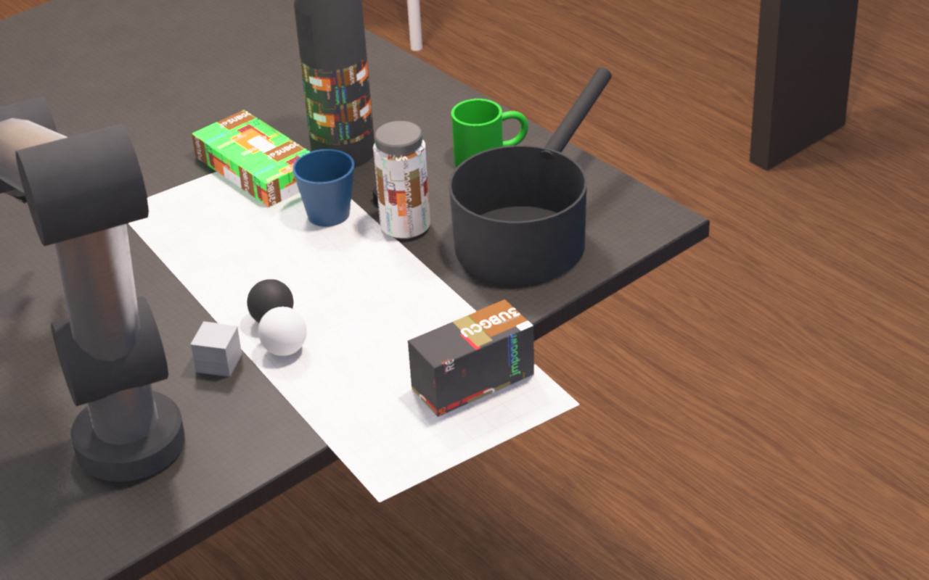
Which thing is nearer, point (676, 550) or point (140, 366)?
point (140, 366)

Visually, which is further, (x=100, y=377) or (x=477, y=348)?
(x=477, y=348)

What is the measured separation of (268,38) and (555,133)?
0.626 meters

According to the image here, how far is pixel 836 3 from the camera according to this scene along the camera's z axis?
11.474 feet

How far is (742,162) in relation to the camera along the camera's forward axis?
3640mm

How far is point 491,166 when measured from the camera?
7.133ft

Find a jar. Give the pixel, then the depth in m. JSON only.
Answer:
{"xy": [401, 179], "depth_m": 2.114}

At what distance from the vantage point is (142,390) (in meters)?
1.820

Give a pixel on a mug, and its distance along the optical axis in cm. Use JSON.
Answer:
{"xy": [481, 127], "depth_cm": 224.3}

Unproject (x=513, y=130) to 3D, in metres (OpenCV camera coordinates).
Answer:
(0.068, -0.221, 2.370)

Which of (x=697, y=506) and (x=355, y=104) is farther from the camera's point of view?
(x=697, y=506)

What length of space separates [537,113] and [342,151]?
1672mm

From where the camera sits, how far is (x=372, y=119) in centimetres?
231.8

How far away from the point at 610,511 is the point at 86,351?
50.72 inches

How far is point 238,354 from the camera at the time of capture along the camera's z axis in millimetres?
1998

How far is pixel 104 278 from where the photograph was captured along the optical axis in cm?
165.8

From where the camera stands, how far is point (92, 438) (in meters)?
1.853

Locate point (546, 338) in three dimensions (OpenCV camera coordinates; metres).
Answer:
(0.153, 0.091, 3.203)

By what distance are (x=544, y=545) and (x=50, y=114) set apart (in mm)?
1250
